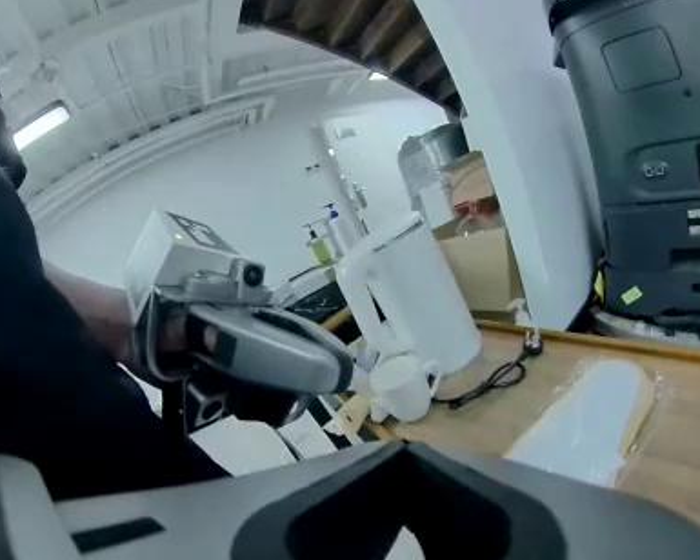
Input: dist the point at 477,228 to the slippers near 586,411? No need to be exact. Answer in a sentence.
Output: In the real scene, the point at 477,228 and the slippers near 586,411 are separated by 1.14 m, point to point.
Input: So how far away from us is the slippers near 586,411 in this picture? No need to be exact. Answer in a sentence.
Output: The camera depth at the slippers near 586,411 is 0.19 m.
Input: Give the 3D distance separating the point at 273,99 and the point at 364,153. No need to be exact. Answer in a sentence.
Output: Measured point to point, the point at 273,99 and the point at 364,153 are 1.26 m apart.
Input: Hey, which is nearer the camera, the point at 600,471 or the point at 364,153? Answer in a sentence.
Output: Between the point at 600,471 and the point at 364,153, the lens is nearest to the point at 600,471.
